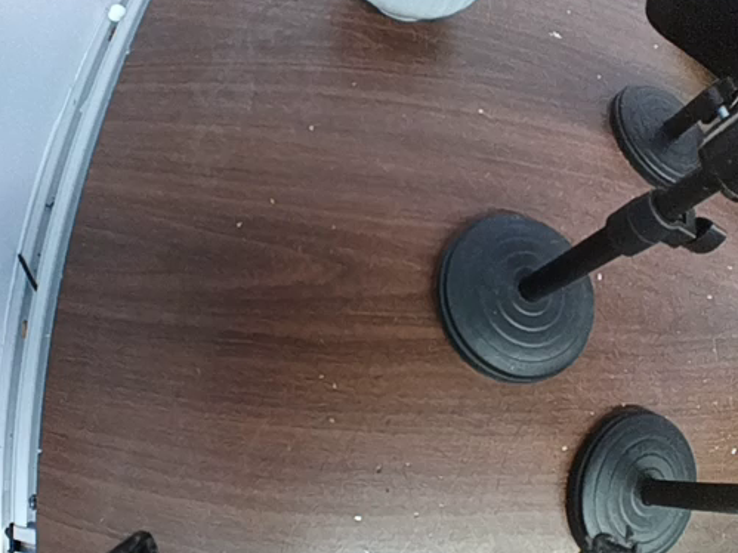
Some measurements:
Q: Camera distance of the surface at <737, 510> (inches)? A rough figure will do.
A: That's 8 in.
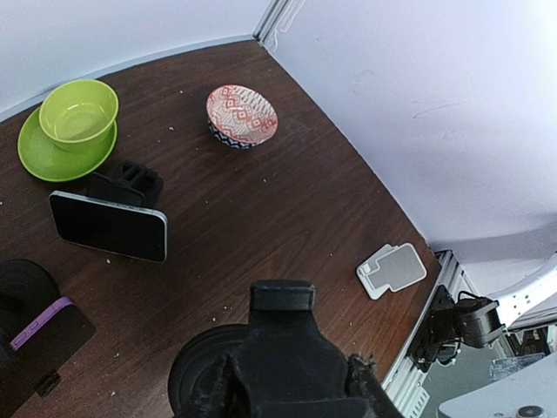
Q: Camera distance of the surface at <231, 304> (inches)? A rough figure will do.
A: That's 14 in.
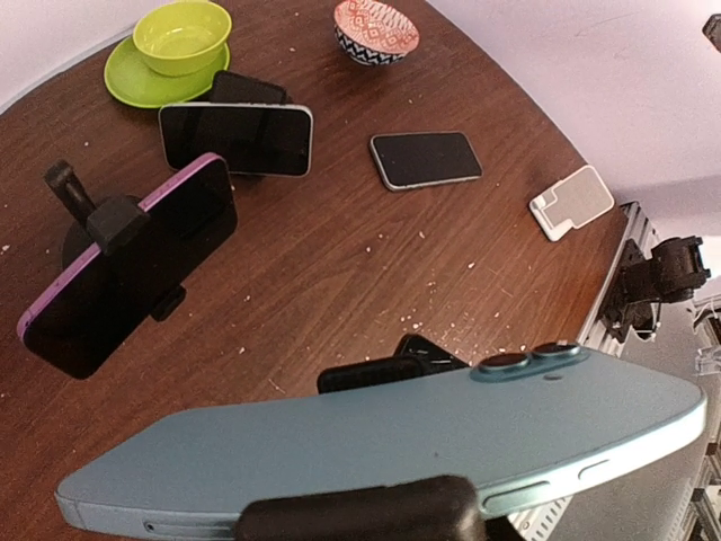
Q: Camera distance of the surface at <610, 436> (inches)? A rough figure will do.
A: That's 2 in.
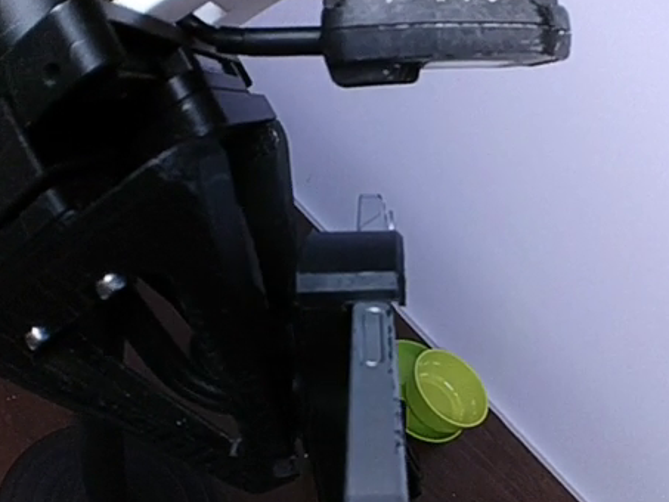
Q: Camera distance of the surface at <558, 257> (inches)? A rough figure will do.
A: That's 24 in.
